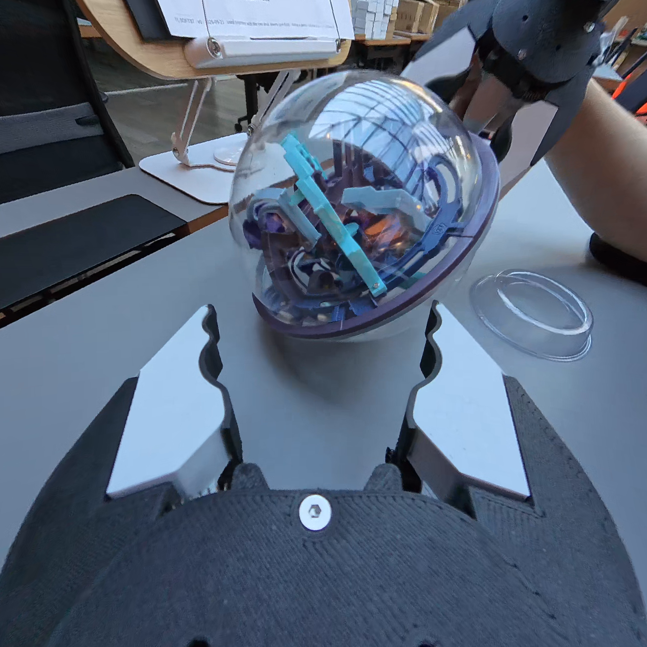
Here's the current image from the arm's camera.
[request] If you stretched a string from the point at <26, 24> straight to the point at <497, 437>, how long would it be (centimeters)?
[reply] Approximately 124.3 cm.
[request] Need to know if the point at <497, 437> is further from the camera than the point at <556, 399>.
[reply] no
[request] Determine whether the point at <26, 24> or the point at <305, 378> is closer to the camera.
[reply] The point at <305, 378> is in front.
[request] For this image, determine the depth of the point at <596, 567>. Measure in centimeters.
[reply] The depth is 4.6 cm.
